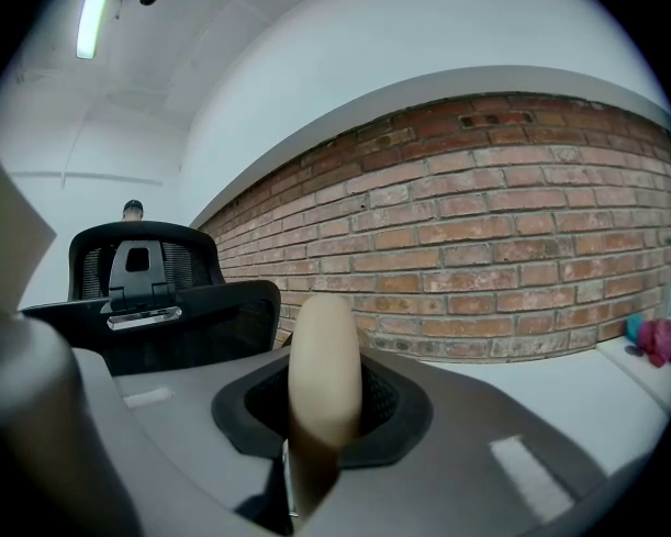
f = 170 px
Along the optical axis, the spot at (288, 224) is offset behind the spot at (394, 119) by 25.0 cm.
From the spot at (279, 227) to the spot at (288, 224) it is 5.5 cm.
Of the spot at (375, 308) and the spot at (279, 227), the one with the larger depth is the spot at (279, 227).
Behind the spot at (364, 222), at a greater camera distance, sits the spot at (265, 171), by 12.4 cm.
